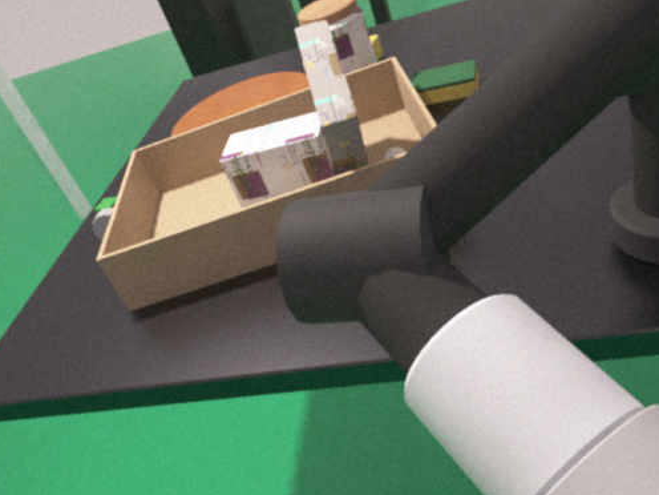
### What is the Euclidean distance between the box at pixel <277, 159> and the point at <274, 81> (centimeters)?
39.7

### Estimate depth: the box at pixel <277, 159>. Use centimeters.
72.5

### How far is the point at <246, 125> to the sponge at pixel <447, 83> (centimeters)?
27.4

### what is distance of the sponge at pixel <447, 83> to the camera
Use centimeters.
83.5

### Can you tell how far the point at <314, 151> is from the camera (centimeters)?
71.5

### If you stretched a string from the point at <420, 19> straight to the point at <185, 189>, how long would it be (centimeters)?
55.0

